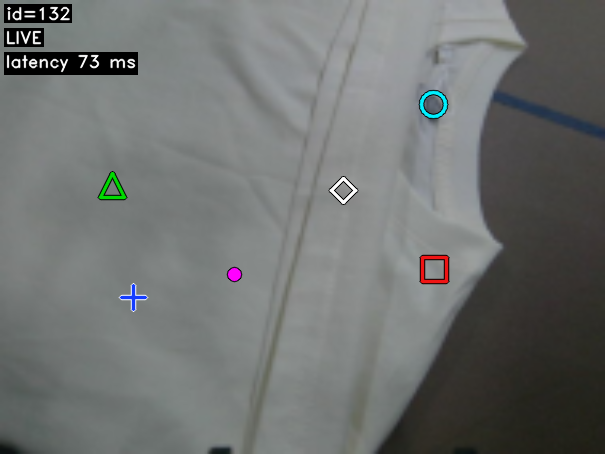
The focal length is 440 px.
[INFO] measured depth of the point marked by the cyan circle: 10.8 inches
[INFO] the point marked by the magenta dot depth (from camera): 8.3 inches
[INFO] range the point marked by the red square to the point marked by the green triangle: 6.6 inches
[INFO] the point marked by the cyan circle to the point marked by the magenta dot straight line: 6.5 inches
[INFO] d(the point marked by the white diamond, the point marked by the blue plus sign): 4.7 inches
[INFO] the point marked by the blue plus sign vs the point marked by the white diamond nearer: the point marked by the blue plus sign
